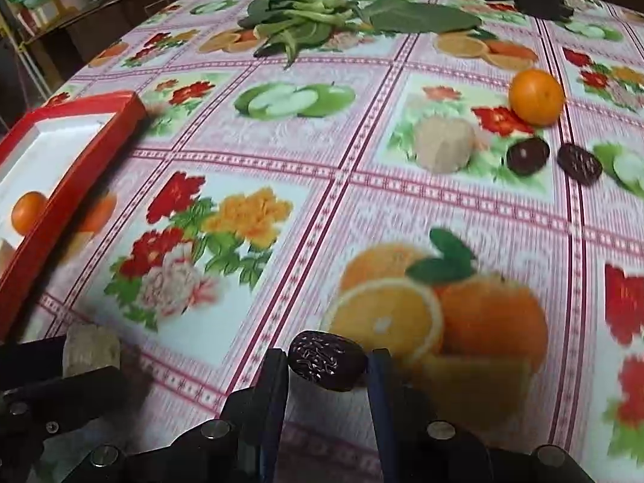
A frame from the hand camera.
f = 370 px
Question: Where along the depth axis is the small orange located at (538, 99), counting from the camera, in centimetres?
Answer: 17

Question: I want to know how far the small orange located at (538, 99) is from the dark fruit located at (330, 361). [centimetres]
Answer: 18

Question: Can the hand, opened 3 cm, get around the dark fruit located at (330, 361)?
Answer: yes

